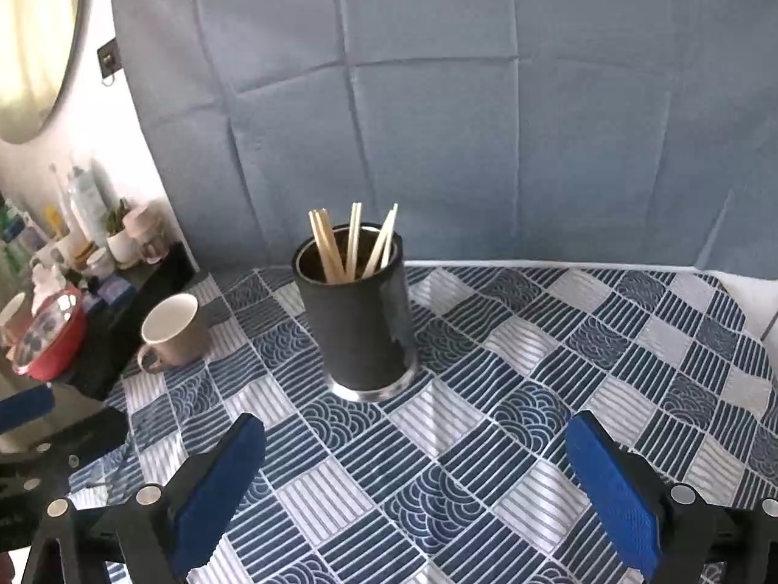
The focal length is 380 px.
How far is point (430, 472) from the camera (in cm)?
34.2
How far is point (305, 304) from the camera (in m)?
0.355
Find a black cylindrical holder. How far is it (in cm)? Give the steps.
Position in the image: (362, 330)
Edge pixels: (311, 330), (408, 301)
Apparent size = sqrt((408 - 311)**2 + (330 - 301)**2) = 101 px
True size ~ 10.1 cm
Depth = focal length * true size / apparent size = 380 * 10.1 / 101 = 38.0 cm
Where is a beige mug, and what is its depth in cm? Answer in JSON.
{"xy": [186, 338], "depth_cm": 44.2}
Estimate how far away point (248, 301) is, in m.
0.568
